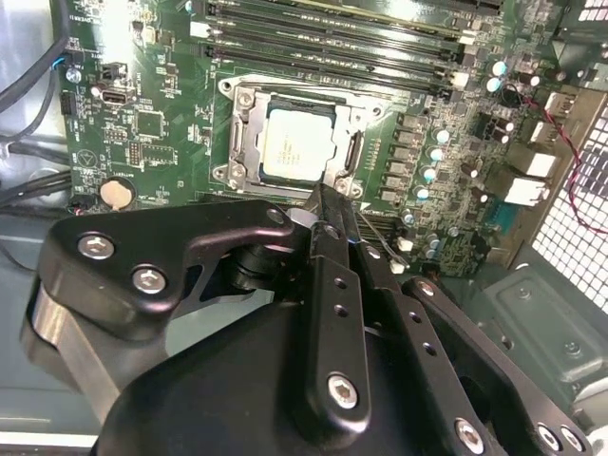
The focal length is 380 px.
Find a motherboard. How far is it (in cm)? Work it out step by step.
Location: (387, 102)
Endpoints: (67, 138), (555, 138)
Span in the image = 555 - 67 = 488 px
True span ≈ 31.2 cm
Depth = focal length * true span / span in the image = 380 * 31.2 / 488 = 24.3 cm
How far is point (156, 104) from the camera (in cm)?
23.0
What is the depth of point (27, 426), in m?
0.144
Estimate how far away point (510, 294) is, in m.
0.239
